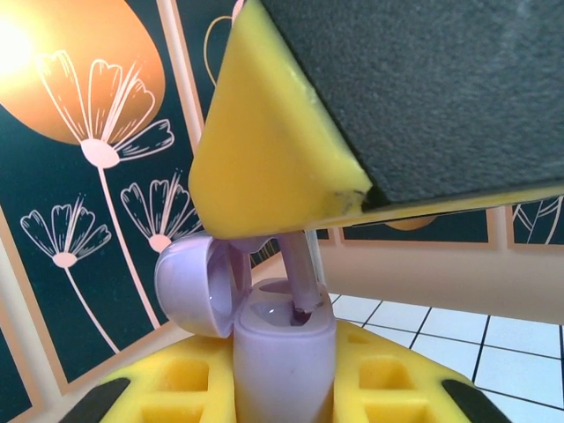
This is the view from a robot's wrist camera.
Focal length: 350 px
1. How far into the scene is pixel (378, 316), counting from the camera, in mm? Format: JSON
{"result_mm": 690}
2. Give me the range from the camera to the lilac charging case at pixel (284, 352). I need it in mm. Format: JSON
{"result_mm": 63}
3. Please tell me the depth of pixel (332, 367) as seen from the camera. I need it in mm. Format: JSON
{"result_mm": 68}
